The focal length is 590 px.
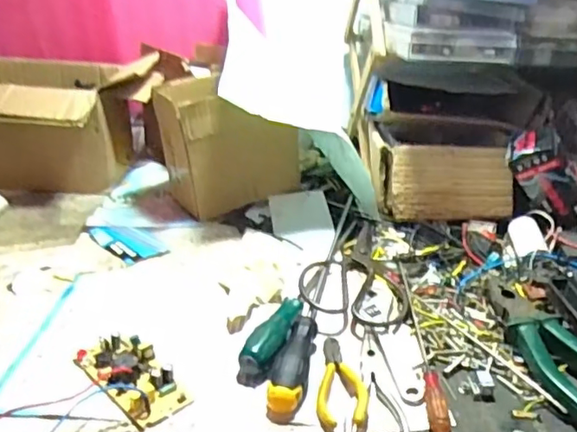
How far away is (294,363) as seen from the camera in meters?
0.454

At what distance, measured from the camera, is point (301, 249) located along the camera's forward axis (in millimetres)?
645

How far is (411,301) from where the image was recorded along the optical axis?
552mm

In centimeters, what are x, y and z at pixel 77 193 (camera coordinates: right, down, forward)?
(-28.1, -3.1, 79.3)

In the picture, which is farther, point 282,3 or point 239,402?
point 282,3

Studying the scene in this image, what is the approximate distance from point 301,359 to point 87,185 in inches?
17.83

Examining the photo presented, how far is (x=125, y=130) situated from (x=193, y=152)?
214 mm

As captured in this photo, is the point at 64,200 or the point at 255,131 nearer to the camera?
the point at 255,131

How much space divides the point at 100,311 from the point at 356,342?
0.239 m

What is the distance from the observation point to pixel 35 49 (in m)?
0.897

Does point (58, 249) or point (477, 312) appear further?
point (58, 249)

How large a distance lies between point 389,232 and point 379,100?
165 mm

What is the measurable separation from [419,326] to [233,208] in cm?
29.6

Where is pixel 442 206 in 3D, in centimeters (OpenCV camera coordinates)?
(17.6, -1.0, 66.7)

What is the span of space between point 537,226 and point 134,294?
0.430 m

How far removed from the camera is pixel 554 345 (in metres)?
0.490

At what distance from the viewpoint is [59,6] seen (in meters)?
0.846

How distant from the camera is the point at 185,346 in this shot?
50.2 centimetres

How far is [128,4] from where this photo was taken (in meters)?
0.861

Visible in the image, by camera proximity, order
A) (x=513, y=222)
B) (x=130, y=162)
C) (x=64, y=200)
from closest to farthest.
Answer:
(x=513, y=222)
(x=64, y=200)
(x=130, y=162)

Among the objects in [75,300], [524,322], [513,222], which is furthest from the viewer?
[513,222]

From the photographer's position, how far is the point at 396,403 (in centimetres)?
44.2

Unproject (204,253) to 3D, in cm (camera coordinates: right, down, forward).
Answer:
(-9.1, 4.1, 64.5)
